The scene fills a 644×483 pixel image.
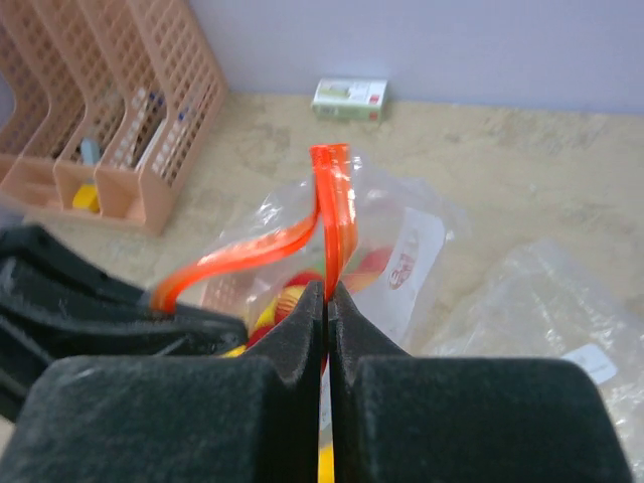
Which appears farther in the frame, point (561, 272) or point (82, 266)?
point (561, 272)

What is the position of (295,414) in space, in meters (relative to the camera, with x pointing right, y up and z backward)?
(-0.004, -0.022, -0.051)

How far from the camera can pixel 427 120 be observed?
24.32 inches

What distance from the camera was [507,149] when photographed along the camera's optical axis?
0.568 metres

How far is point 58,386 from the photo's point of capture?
33 millimetres

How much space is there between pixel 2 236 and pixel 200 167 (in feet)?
1.690

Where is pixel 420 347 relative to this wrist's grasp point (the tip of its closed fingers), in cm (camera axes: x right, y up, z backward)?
(11.0, -10.4, -32.1)

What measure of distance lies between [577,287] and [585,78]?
0.291 meters

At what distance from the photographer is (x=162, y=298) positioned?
0.207m

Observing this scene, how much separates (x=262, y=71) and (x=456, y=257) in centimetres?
45.7

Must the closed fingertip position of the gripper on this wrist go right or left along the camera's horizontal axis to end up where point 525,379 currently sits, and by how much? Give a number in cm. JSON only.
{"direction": "right", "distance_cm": 1.8}

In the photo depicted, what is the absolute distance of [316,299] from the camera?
120 mm

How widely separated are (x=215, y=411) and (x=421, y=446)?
0.054ft

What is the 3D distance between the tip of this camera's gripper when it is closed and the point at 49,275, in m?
0.127

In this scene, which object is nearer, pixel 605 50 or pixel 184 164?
pixel 605 50

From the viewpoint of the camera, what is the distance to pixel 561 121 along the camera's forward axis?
0.572 meters

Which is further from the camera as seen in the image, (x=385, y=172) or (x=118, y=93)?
(x=118, y=93)

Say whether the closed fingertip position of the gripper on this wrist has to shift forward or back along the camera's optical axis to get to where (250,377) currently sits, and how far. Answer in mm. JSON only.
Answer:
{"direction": "back", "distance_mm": 115}

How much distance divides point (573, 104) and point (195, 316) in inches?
24.02

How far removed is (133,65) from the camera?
623 millimetres

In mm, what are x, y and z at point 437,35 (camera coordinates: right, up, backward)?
(149, 290, -538)

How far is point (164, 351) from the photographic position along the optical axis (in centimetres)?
20.9

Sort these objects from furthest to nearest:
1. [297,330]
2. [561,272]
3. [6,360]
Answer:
[561,272] > [6,360] > [297,330]

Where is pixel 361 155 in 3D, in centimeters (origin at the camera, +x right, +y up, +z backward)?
(5.0, 13.8, -59.8)

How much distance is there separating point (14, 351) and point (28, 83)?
74.7 cm

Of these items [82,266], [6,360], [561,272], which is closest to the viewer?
[6,360]

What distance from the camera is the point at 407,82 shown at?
2.026ft
